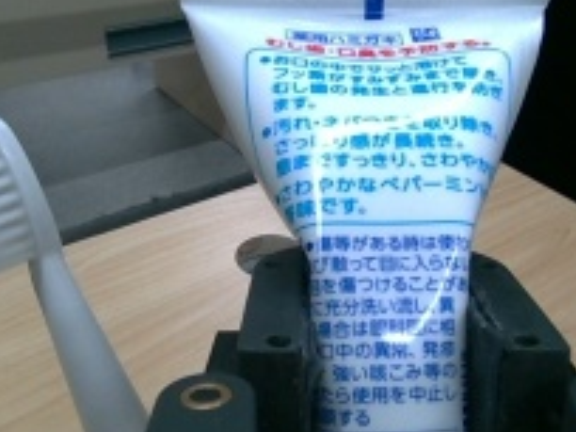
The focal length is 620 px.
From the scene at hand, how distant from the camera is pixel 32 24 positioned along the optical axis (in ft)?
4.00

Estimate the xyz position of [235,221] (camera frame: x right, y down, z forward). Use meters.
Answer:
(-0.037, 0.005, 0.447)

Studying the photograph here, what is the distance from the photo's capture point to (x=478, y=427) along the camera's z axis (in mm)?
83

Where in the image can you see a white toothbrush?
(72, 312)

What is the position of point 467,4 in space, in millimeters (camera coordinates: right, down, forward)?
(29, -35, 102)

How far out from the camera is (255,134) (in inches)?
3.87

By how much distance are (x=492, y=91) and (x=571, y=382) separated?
4.7cm

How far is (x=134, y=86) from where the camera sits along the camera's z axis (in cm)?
198.9

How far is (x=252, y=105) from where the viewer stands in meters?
0.10

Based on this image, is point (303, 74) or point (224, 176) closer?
point (303, 74)

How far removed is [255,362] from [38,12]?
4.265 ft

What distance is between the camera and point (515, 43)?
10.0 cm

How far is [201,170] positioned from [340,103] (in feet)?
4.96

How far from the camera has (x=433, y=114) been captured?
0.09 meters

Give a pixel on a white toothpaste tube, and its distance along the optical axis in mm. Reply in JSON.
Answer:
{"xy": [371, 210], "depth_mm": 91}

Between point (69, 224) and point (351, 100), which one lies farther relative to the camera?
point (69, 224)

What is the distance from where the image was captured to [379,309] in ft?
0.29

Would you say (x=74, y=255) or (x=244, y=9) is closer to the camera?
(x=244, y=9)
